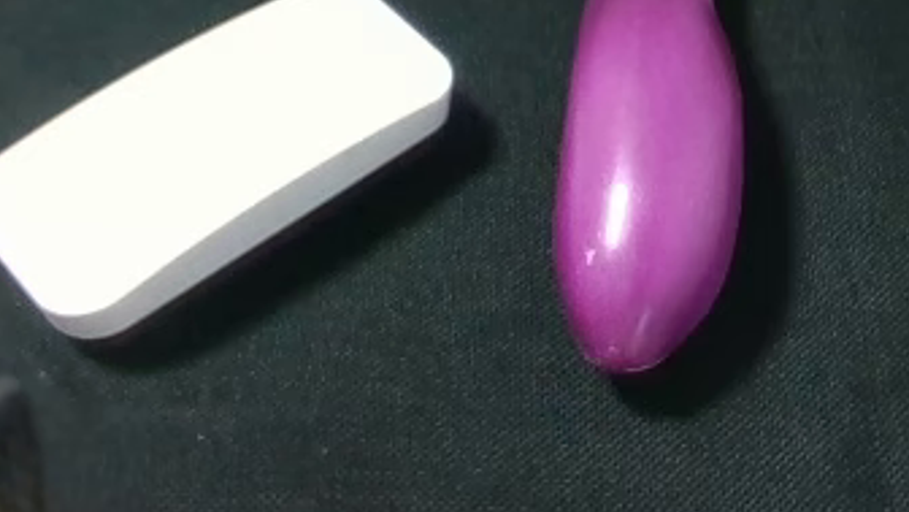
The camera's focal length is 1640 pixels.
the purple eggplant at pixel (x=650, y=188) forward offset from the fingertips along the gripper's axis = 0.283m
